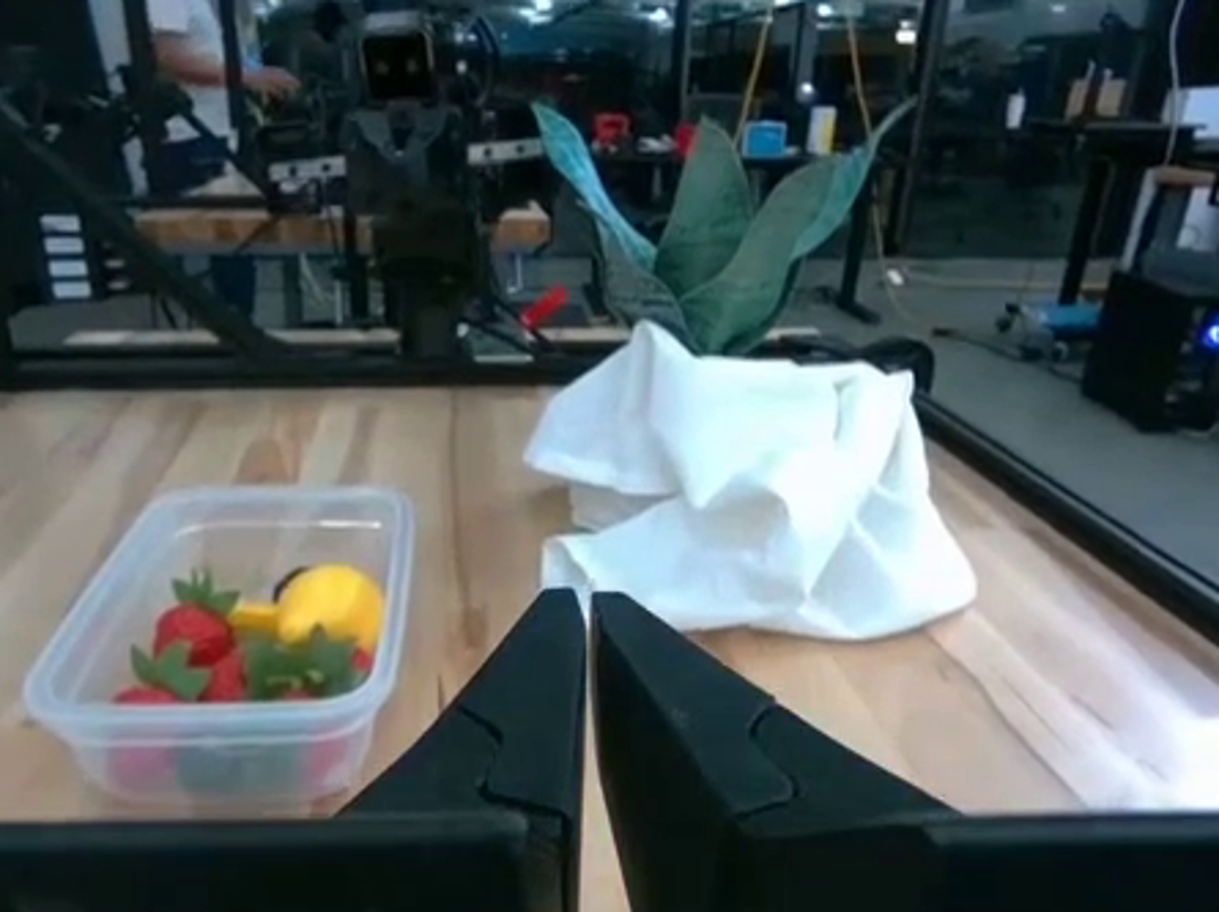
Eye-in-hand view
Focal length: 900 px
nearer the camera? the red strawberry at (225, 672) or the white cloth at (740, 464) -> red strawberry
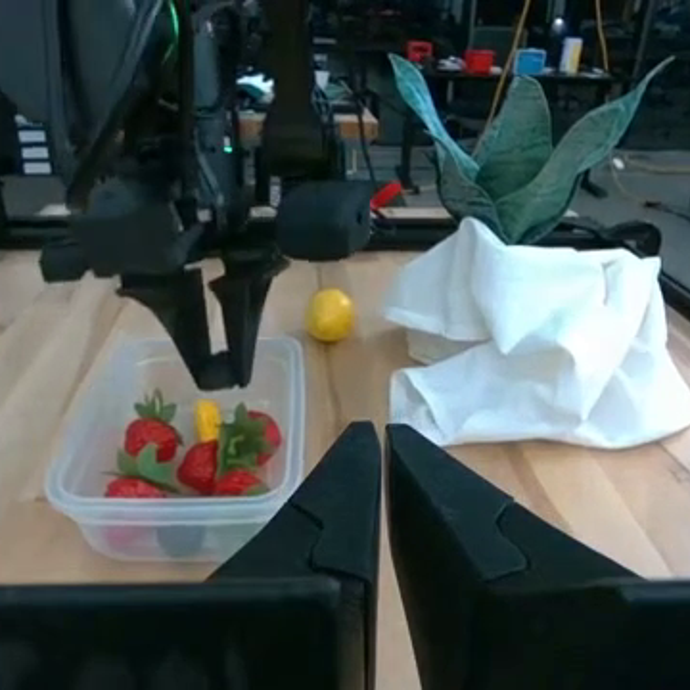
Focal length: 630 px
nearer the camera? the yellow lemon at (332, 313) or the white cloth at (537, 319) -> white cloth
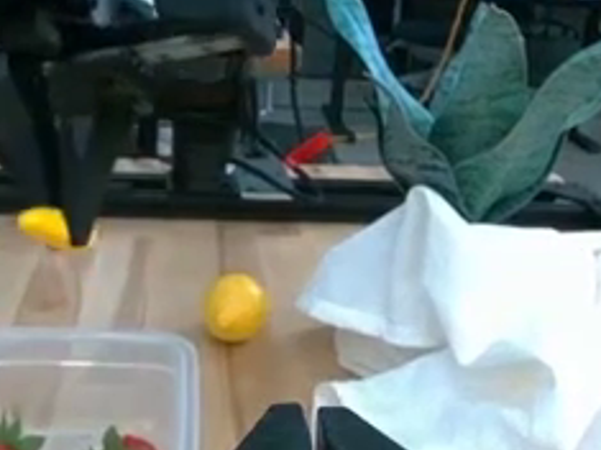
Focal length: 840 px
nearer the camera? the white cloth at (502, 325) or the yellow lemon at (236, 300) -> white cloth
